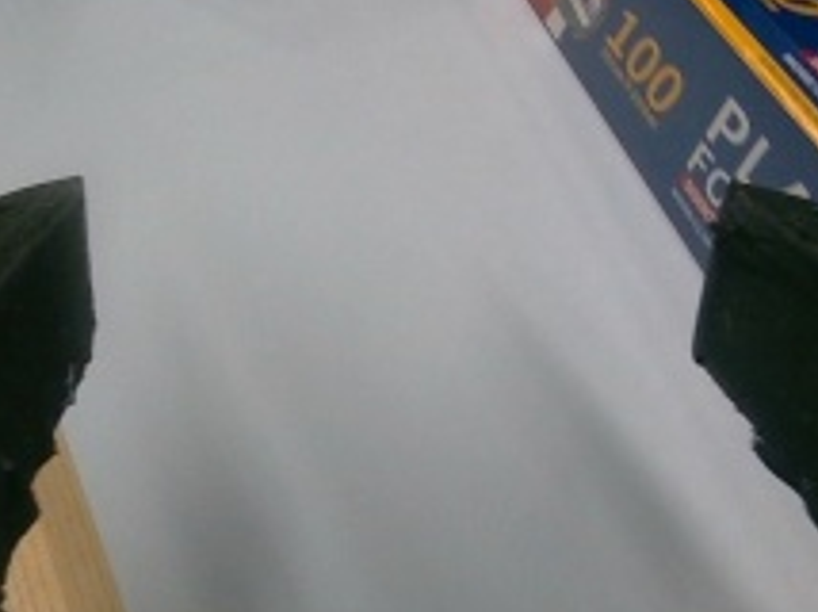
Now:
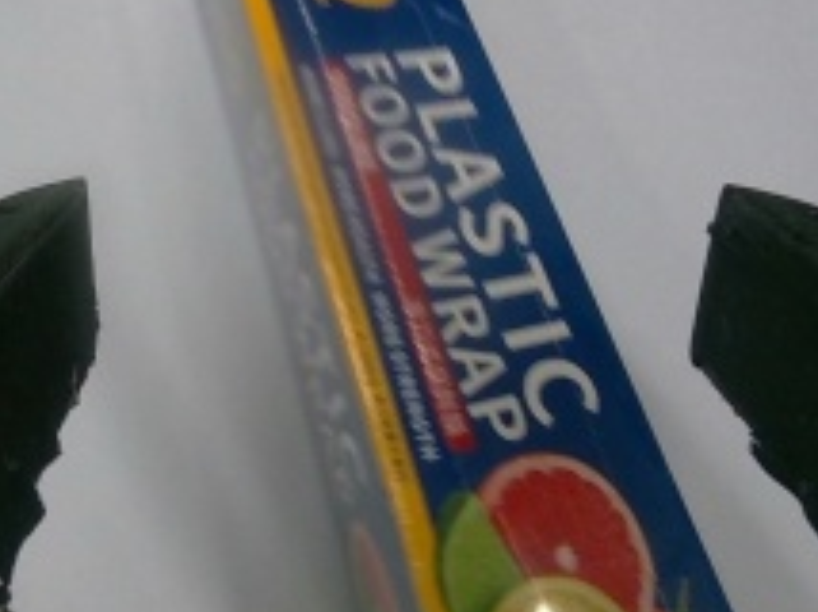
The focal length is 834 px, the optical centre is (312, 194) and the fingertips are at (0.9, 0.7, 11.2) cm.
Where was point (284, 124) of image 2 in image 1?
[784, 96]
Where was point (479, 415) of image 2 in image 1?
out of view
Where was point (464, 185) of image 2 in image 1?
out of view
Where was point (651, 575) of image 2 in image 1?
out of view
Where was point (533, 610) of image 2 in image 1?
out of view
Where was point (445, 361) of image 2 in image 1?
out of view
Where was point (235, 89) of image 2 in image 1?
[648, 110]
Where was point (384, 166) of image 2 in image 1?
out of view
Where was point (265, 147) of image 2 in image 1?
[731, 131]
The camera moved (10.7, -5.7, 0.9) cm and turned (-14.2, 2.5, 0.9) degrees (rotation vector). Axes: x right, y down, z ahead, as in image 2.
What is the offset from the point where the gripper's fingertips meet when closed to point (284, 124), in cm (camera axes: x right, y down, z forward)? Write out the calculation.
Match in image 1: (784, 96)
Lens distortion: small
Without the rotation = (784, 96) rotated by (14.2, -2.5, -0.9) degrees = (762, -127)
Disparity in x = 762 - 284 = 478 px
Pixels from centre = 762 - 312 = 450 px
Depth = (focal length * move right - pixels from centre * move ahead) / disparity = (834 * 10.7 - 450 * 0.9) / 478 = (8923.8 - 405) / 478 = 8518.8 / 478 = 17.8 cm
Right of the camera = (x - centre x) * depth / focal length = (284 - 312) * 17.8 / 834 = -0.6 cm
Down from the camera = (y - centre y) * depth / focal length = (124 - 194) * 17.8 / 834 = -1.5 cm
Offset = (right, down, depth) - fingertips = (-0.6, -1.5, 17.8) - (0.9, 0.7, 11.2) = (-1.5, -2.2, 6.6) cm
Between the fingers? no
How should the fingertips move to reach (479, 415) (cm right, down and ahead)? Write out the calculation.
Match in image 1: out of view, so can't triangulate
Depth by eye ~ 15.1 cm
Right of the camera = (x - centre x) * depth / focal length = (479 - 312) * 15.1 / 834 = 3.0 cm
Down from the camera = (y - centre y) * depth / focal length = (415 - 194) * 15.1 / 834 = 4.0 cm
Offset = (right, down, depth) - fingertips = (3.0, 4.0, 15.1) - (0.9, 0.7, 11.2) = (2.1, 3.3, 3.9) cm
Between the fingers? no
